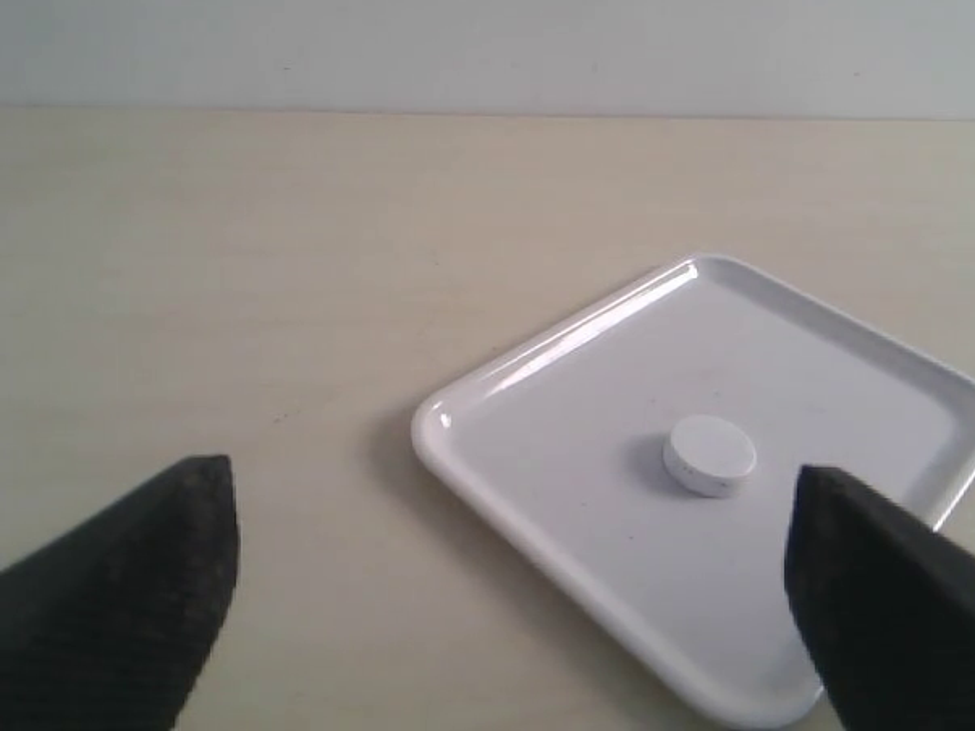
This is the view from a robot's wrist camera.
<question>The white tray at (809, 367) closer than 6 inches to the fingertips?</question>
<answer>no</answer>
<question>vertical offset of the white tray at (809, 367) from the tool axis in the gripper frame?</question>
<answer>4.5 inches down</answer>
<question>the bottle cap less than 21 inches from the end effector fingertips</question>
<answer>yes</answer>
